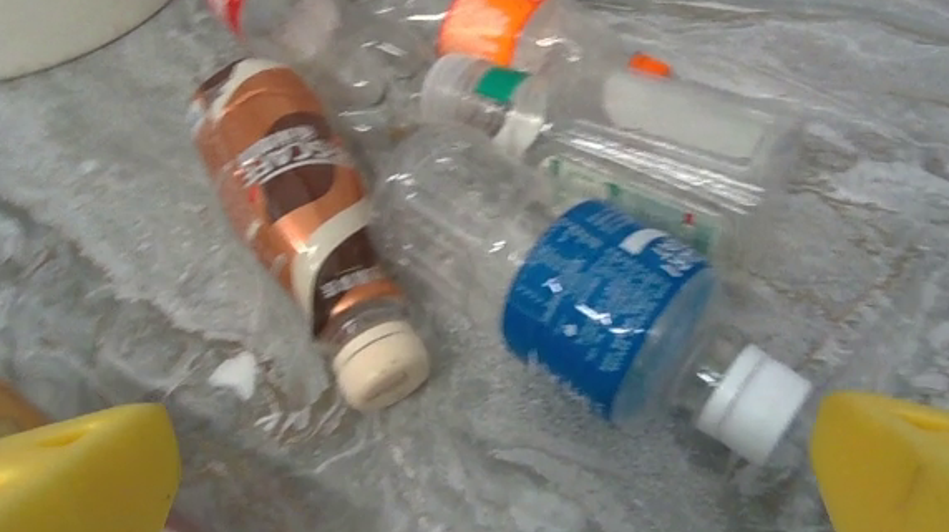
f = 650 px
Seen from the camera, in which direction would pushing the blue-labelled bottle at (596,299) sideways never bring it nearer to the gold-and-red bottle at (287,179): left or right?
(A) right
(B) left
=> A
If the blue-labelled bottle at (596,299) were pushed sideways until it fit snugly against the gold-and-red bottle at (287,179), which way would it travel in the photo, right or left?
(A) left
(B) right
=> A
